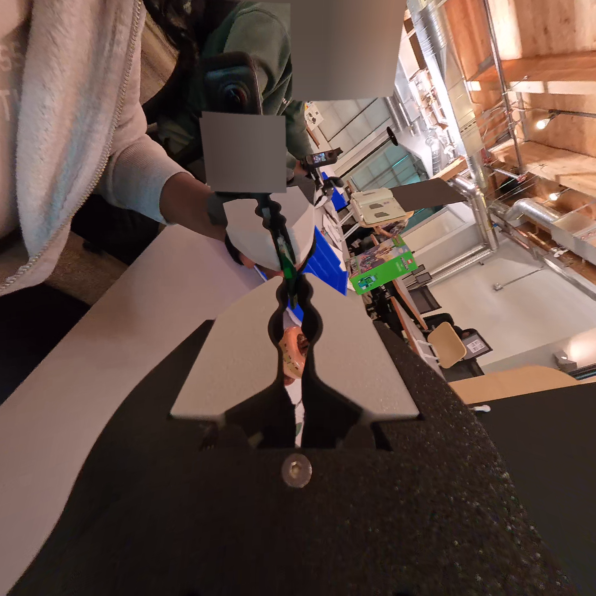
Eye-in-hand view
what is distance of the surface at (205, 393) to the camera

6.8 cm

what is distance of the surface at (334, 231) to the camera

132.6 cm

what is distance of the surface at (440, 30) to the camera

321.5 cm

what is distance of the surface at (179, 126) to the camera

81.8 cm

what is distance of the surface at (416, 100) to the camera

495.7 cm

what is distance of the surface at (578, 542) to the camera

28.4 cm

